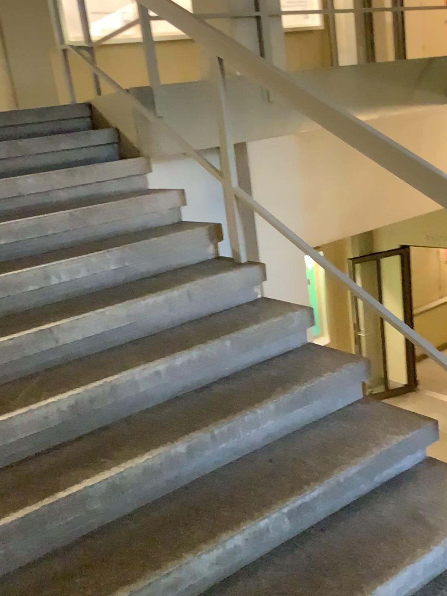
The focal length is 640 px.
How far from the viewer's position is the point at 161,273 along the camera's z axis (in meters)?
2.80

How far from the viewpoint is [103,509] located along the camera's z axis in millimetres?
1867

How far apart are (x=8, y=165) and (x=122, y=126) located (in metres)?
0.67

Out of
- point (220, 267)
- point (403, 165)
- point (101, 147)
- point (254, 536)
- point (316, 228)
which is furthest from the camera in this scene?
point (316, 228)

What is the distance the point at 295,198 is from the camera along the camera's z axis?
4522 millimetres

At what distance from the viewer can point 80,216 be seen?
2.90 metres

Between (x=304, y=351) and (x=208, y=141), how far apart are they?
1575mm

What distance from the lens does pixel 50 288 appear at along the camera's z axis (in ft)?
8.20

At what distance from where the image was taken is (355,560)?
5.97 ft

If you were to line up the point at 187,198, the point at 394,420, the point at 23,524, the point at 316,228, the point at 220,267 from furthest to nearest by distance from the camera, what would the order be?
the point at 316,228 > the point at 187,198 > the point at 220,267 > the point at 394,420 > the point at 23,524

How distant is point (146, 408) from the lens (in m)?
2.24

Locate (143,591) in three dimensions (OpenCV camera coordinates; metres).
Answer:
(-0.21, 0.75, 1.62)

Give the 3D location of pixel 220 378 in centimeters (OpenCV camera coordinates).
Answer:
(-1, 31, 243)

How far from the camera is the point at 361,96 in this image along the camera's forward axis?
437cm

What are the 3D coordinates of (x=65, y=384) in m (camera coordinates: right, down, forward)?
(-0.53, 0.29, 2.13)

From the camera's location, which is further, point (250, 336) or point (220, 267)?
point (220, 267)

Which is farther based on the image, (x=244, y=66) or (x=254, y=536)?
(x=244, y=66)

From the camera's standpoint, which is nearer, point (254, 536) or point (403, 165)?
point (254, 536)

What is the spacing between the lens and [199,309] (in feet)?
8.68

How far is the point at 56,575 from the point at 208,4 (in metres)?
3.32

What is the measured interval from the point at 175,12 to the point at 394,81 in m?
2.49

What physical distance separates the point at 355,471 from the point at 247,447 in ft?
1.19

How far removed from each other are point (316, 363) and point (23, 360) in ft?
3.56
